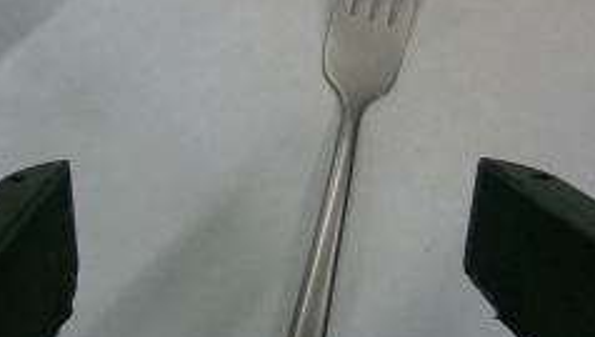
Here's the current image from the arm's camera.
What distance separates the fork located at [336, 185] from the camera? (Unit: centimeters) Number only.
16

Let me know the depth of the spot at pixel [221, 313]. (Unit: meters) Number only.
0.14

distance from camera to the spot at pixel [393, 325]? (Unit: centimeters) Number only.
15

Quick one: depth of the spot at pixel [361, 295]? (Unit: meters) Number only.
0.15

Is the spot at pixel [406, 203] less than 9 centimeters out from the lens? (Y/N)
N

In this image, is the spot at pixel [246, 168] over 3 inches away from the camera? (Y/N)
Y

